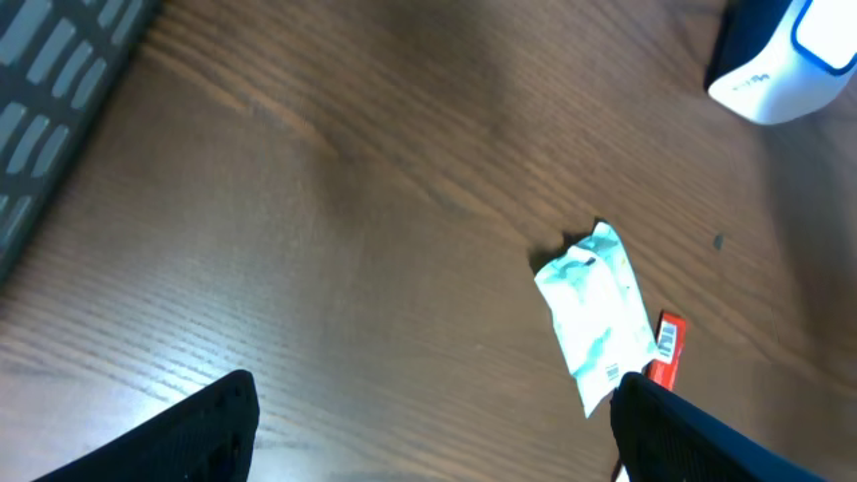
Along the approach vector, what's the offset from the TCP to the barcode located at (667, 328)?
23.6 cm
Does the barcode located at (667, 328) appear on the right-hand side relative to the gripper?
yes
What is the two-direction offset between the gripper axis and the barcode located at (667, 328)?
right by 20.7 cm; down by 16.2 cm
